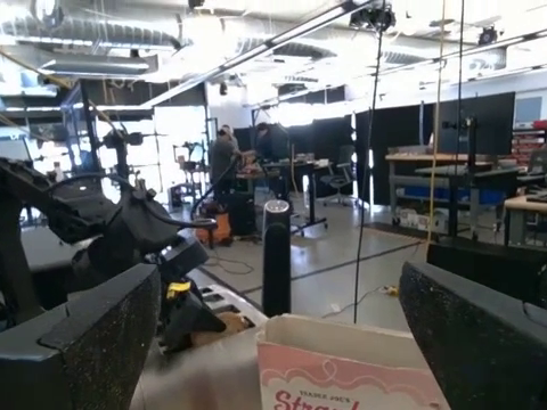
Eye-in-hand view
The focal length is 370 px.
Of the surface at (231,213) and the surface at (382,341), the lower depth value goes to the surface at (382,341).
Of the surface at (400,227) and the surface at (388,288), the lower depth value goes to the surface at (388,288).
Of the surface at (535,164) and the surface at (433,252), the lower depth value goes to the surface at (433,252).
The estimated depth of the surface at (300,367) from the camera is 1.0 feet.
